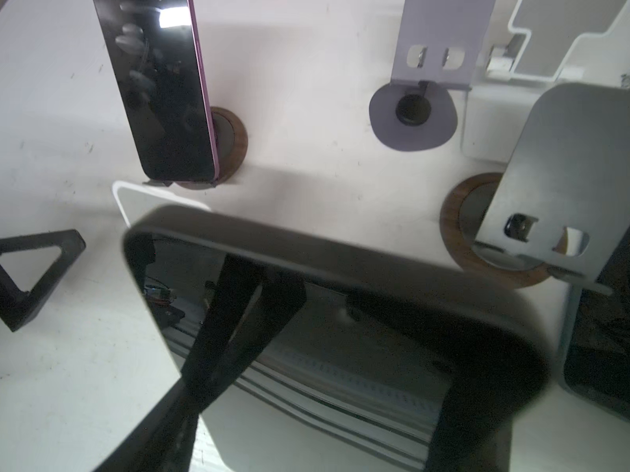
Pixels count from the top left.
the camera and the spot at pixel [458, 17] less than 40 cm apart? yes
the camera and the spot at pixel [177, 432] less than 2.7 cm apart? no
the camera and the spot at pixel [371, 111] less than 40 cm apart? yes
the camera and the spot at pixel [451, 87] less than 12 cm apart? no
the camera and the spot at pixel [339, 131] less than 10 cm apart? no
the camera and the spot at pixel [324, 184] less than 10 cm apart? no
